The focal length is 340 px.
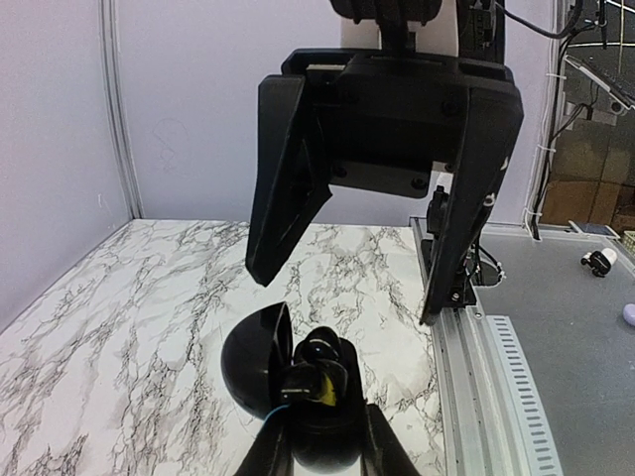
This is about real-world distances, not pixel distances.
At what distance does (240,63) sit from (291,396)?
0.723 metres

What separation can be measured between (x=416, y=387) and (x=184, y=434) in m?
0.260

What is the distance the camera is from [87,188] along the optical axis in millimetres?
652

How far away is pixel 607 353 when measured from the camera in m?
0.347

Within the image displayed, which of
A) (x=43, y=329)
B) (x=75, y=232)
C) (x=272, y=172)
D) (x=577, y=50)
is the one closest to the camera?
(x=272, y=172)

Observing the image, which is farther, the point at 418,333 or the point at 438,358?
the point at 418,333

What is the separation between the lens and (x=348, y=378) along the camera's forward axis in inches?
3.50

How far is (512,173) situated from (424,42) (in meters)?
0.638

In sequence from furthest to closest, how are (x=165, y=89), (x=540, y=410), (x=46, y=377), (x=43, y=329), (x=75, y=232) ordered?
(x=165, y=89)
(x=75, y=232)
(x=43, y=329)
(x=46, y=377)
(x=540, y=410)

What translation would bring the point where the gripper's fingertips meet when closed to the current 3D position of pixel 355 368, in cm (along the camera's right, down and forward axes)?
(0.9, -1.6, 0.2)

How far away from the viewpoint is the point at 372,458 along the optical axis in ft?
0.214

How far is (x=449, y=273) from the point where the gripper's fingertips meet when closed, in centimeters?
5.8

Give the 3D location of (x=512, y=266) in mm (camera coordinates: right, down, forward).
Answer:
(353, 40, 559)

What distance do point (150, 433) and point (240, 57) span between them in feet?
2.273

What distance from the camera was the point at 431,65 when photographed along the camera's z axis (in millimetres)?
114

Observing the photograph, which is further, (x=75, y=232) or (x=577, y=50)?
(x=75, y=232)

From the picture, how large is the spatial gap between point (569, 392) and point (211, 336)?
47.2 centimetres

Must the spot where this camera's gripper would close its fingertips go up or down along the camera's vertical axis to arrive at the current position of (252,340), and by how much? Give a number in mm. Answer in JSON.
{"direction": "up", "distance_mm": 28}

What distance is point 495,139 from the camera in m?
0.093

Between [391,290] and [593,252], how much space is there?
0.461 metres

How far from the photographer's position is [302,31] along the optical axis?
584 mm

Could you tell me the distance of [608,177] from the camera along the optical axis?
6.624 ft

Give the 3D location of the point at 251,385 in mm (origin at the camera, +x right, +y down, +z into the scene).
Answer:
(-17, 33, 73)

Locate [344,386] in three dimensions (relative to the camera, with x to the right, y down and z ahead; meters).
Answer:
(0.005, 0.037, 0.082)

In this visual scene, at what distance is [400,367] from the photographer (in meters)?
0.374

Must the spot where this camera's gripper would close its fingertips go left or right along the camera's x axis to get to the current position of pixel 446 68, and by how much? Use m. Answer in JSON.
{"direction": "right", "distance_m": 0.047}

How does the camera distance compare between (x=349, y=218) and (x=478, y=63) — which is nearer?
(x=478, y=63)
